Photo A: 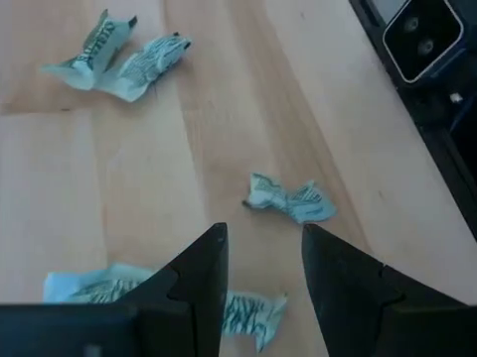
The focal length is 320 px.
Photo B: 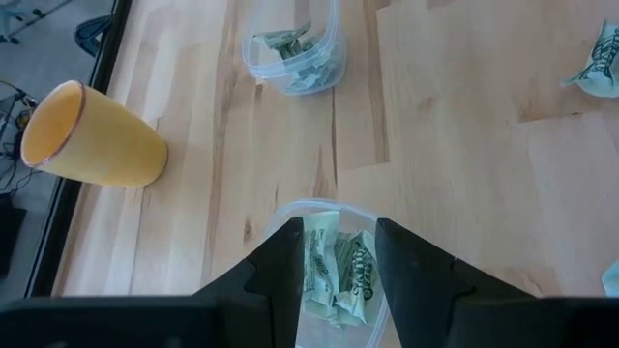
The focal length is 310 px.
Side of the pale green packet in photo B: right.
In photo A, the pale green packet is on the left.
